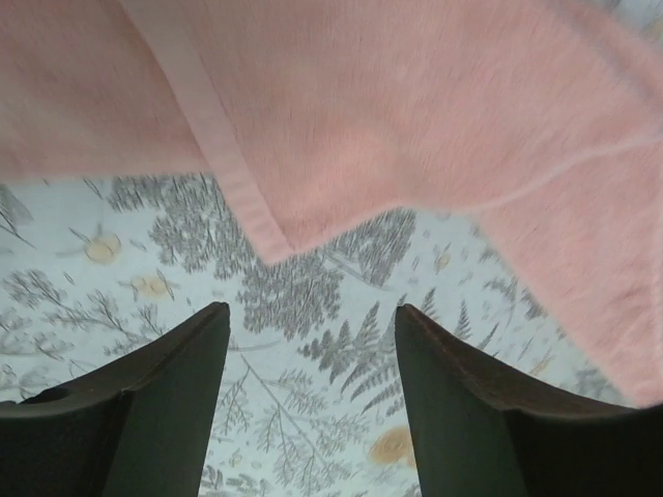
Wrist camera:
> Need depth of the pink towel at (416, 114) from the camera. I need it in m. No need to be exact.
0.21
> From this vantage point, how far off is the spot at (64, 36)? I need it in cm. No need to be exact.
15
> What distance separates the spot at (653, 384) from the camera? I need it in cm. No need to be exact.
44
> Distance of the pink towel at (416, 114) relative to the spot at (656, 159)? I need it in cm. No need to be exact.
19
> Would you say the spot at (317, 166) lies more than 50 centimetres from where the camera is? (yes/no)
no
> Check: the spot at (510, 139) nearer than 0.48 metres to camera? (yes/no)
yes
